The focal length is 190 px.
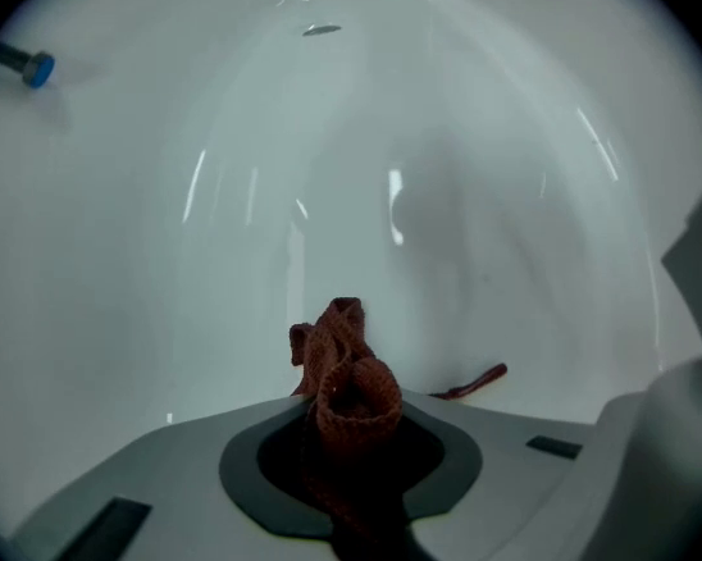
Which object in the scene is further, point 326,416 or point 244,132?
point 244,132

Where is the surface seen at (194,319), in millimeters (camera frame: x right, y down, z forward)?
(-131, 30, 131)

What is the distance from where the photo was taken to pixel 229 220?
0.465 feet

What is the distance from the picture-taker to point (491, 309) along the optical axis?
0.359 ft

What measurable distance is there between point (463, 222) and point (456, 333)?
72mm

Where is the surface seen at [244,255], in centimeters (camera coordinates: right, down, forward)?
(-8.1, -2.0, 13.6)

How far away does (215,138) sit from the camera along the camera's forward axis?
0.478ft

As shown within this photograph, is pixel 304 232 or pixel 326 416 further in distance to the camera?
pixel 304 232

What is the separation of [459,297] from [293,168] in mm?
152

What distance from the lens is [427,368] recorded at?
109 millimetres

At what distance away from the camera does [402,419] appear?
0.226 ft

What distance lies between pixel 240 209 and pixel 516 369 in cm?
23.8

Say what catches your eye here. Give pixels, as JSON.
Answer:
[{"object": "crumpled red-brown knitted cloth", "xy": [338, 346]}, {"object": "blue-tipped rod", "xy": [30, 67]}]

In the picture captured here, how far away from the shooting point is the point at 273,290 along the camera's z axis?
12.8cm

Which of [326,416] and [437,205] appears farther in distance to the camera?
[437,205]

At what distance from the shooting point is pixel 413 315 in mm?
115

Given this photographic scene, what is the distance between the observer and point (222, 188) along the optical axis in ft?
0.471

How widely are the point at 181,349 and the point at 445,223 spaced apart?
0.232 metres
